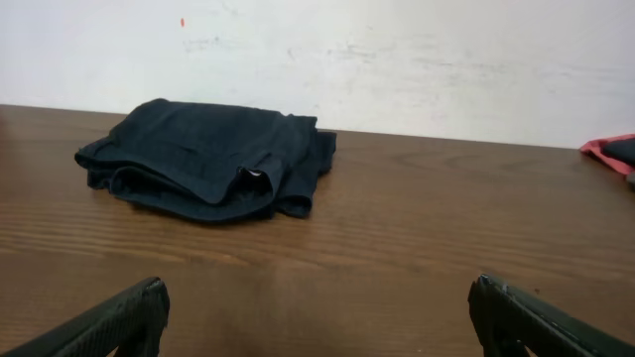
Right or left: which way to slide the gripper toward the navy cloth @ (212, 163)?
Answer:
left
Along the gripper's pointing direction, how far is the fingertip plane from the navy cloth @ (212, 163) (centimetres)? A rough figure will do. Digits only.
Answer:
31
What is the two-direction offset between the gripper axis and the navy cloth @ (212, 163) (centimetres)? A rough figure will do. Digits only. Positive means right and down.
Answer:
(-14, 9)
